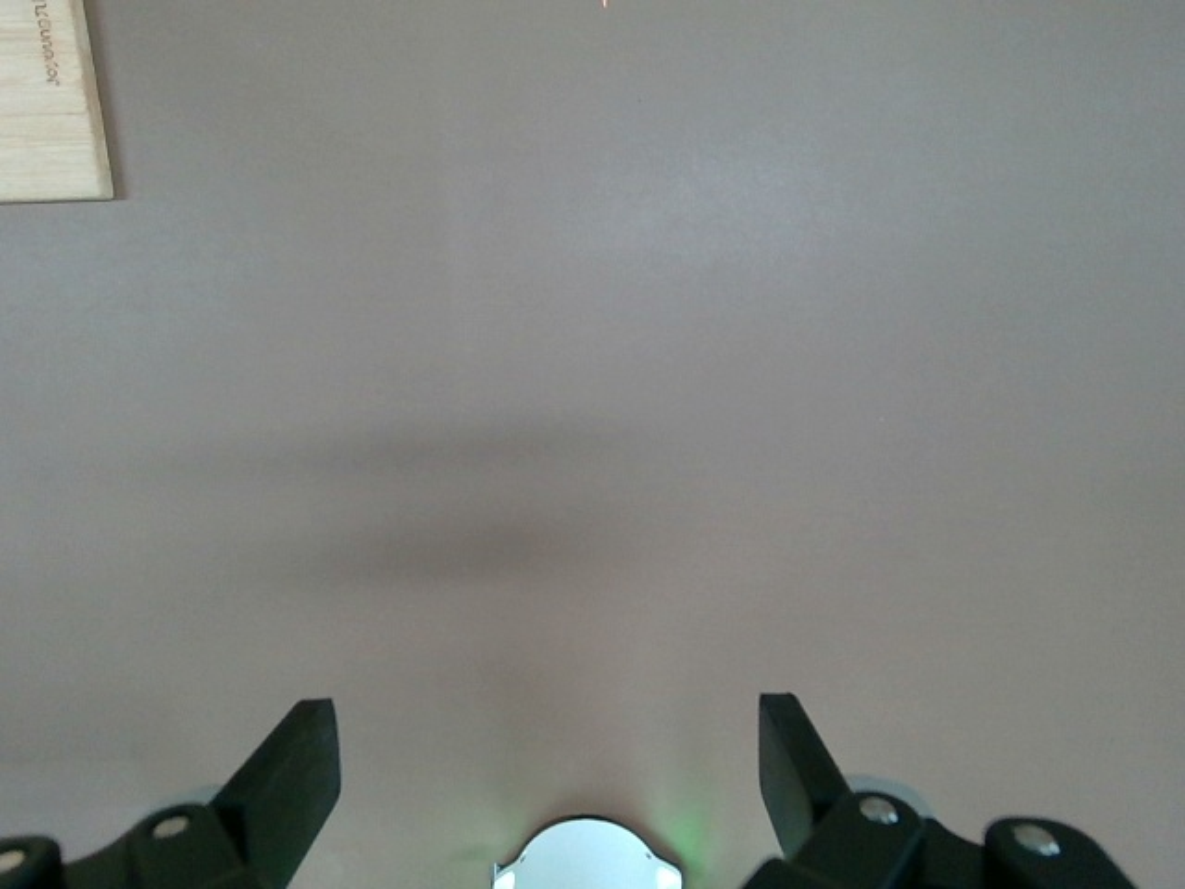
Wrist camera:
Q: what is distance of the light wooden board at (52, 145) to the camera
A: 22.5 inches
